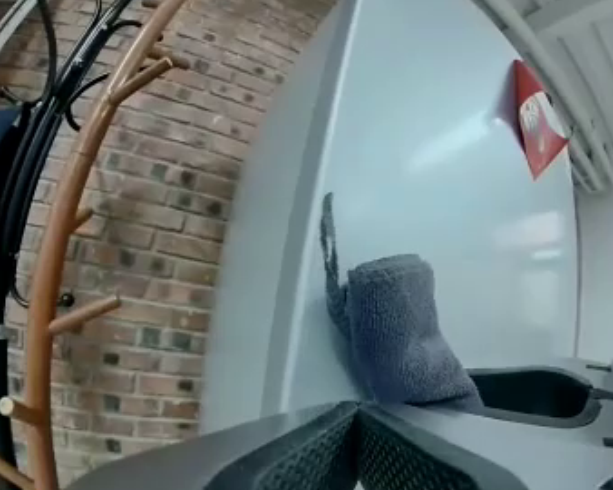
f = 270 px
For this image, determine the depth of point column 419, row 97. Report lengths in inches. 7.4 in
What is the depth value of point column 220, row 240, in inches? 28.4 in
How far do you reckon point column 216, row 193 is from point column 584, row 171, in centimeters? 288.3 cm
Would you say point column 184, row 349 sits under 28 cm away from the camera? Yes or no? no
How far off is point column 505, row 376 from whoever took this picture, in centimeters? 12.3 cm
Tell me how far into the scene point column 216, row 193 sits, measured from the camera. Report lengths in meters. 0.734 m
